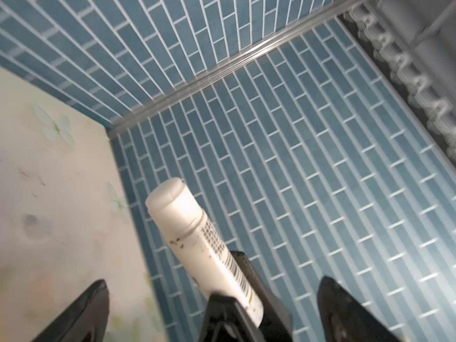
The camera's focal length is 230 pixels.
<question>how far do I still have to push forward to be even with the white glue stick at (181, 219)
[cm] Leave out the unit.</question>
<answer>2.9</answer>
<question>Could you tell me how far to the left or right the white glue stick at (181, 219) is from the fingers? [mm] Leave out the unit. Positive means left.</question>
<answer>+13</answer>
